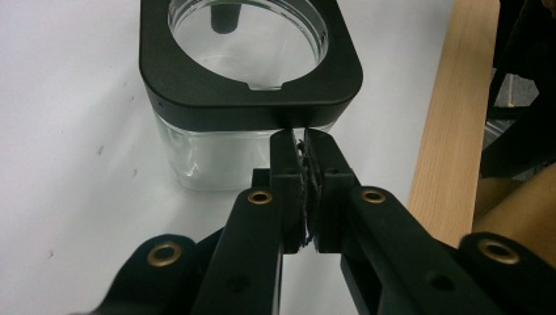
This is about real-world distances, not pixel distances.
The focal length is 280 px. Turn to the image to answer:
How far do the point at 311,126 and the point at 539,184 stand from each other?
0.232 meters

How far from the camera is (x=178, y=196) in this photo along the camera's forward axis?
15.4cm

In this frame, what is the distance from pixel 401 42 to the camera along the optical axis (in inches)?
9.85

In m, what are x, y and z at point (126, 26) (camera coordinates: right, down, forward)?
(-0.101, -0.088, 0.190)

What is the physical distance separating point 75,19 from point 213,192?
14.8 cm

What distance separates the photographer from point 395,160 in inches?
7.76

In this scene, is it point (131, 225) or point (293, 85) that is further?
point (131, 225)

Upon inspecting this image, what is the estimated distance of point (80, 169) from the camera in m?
0.147

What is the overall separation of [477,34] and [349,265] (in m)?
0.320

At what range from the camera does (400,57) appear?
0.796ft

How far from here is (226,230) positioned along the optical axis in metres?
0.064

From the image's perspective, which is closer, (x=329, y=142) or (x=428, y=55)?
(x=329, y=142)

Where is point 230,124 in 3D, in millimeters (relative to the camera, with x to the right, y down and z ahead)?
(-15, -10, 91)

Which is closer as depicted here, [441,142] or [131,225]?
[131,225]

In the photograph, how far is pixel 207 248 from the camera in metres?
0.066

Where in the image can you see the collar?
(249, 84)

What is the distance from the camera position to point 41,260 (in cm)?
12.8

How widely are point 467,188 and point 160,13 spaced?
222 mm
